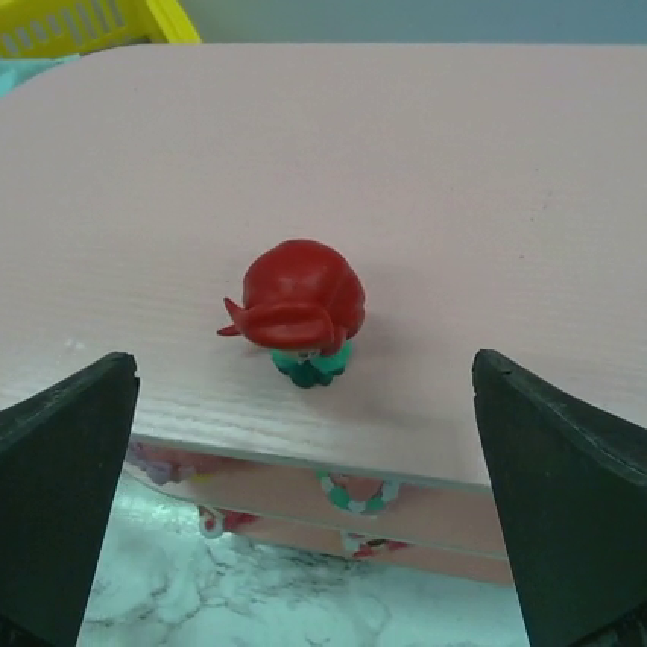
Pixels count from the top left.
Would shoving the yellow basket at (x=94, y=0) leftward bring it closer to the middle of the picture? No.
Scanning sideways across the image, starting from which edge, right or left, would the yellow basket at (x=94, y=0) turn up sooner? Left.
